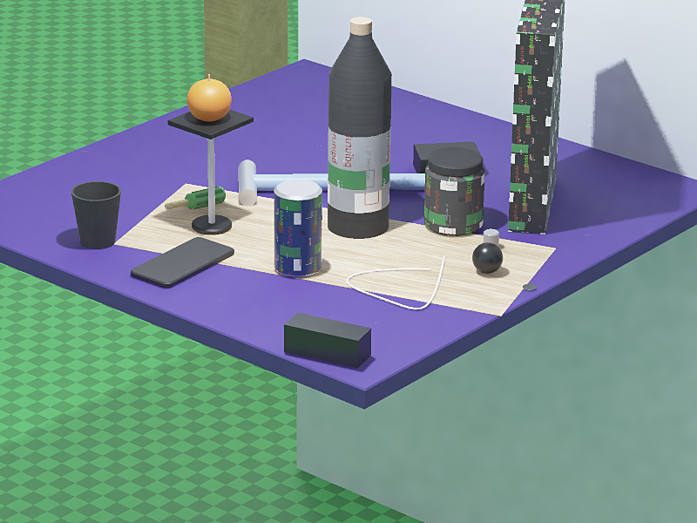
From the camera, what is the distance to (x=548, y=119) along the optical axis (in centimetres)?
366.6

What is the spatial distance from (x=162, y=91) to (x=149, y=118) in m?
0.180

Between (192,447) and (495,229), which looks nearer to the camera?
(495,229)

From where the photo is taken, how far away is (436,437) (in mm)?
4459

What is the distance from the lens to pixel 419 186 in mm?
3864

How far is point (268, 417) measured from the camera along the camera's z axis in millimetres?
4885

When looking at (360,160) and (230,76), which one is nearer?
(360,160)

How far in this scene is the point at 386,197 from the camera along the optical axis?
3.717 metres

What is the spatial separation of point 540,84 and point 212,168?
1.566 ft

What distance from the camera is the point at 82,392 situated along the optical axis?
4968mm

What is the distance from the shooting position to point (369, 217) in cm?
370.7

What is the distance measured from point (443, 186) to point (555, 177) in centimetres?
26.7

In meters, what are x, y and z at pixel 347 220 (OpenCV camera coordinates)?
(-0.002, -0.057, 3.709)

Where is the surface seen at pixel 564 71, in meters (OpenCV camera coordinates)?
(0.331, -0.292, 4.027)

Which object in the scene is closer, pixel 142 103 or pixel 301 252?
pixel 301 252

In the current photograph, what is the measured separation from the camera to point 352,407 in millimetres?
4571

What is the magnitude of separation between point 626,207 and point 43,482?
134.2cm
